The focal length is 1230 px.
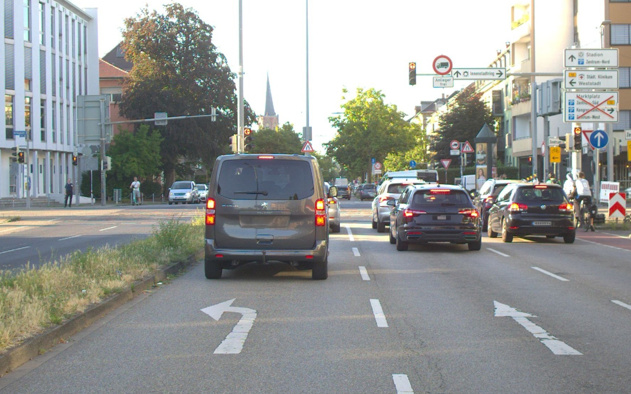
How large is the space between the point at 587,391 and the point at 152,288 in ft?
27.9

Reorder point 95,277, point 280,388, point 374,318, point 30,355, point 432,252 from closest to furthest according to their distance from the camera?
point 280,388 → point 30,355 → point 374,318 → point 95,277 → point 432,252

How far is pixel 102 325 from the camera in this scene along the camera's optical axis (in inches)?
503

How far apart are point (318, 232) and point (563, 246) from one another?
1199cm

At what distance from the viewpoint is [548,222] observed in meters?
29.5

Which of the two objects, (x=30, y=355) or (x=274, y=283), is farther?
(x=274, y=283)

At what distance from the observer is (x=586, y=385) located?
9095 millimetres

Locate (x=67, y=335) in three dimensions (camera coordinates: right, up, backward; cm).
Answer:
(-228, -127, -1131)

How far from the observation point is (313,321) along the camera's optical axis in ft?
43.5

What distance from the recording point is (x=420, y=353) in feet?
35.7

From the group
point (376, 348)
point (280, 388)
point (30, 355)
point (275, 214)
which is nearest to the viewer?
point (280, 388)

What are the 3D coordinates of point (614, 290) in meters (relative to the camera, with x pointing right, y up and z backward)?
(4.14, -1.29, -17.07)

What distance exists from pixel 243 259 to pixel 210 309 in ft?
10.6

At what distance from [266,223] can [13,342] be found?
8041 mm

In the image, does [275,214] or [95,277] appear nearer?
[95,277]

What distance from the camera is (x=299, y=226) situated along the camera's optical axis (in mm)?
17678

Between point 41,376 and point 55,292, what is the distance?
4.05 m

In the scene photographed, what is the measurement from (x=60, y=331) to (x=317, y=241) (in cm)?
691

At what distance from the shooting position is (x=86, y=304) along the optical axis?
12952 millimetres

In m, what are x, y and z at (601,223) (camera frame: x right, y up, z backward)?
(8.42, -0.78, -36.28)

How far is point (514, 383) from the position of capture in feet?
30.4

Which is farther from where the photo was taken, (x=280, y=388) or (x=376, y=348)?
(x=376, y=348)

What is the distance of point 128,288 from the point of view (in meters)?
15.0
